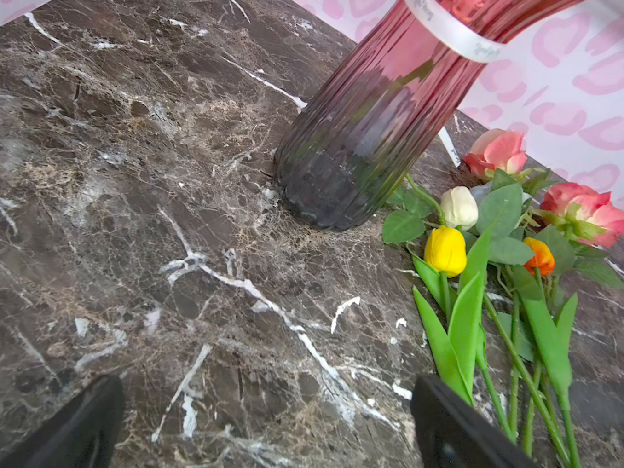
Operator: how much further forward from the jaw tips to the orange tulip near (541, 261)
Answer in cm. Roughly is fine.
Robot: Ignoring sideways offset, the orange tulip near (541, 261) is ahead of the fingertips along the gripper's pointing direction by 21 centimeters.
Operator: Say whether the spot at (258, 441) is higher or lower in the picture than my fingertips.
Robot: In the picture, the spot at (258, 441) appears lower than the fingertips.
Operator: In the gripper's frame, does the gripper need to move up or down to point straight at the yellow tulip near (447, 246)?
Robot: To aim directly at the yellow tulip near (447, 246), the end effector must shift, in its own frame, down.
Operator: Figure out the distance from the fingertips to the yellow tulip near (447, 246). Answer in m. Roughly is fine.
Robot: The gap between the jaw tips and the yellow tulip near (447, 246) is about 0.25 meters.
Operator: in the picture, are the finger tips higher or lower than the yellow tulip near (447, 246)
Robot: The finger tips are lower in the picture.
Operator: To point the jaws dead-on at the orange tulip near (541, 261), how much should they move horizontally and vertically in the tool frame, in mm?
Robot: The in-plane displacement from the gripper axis to the orange tulip near (541, 261) amounts to 289 millimeters right and 98 millimeters down.
